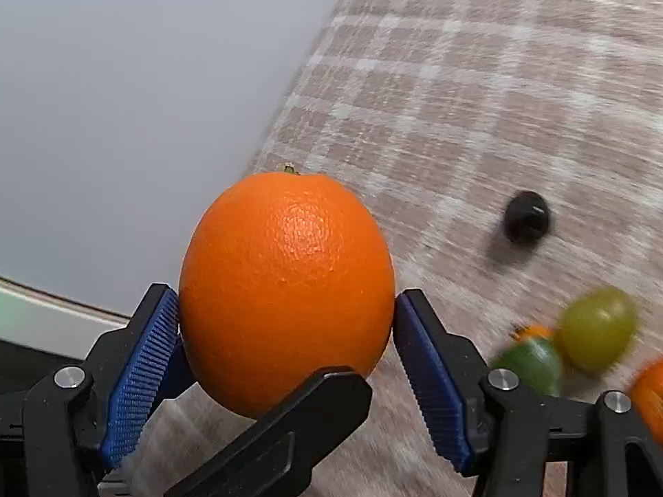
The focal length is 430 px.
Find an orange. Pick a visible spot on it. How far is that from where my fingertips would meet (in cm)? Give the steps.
Where the fingertips would meet: pixel (284, 303), depth ≈ 12.9 cm
Orange: pixel (287, 269), depth ≈ 9.9 cm
Forward = object depth − fingertip depth = 9.9 − 12.9 = -3.0 cm
Right of the fingertips ≈ 0.0 cm
Down from the fingertips ≈ -1.7 cm
Straight-line distance = √(forward² + right² + down²) = √((-3.0)² + 0.0² + (-1.7)²) = 3.4 cm
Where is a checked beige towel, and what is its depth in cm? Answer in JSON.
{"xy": [494, 89], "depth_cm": 20.7}
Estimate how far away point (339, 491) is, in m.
0.167
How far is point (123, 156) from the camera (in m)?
0.275
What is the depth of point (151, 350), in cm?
9.4
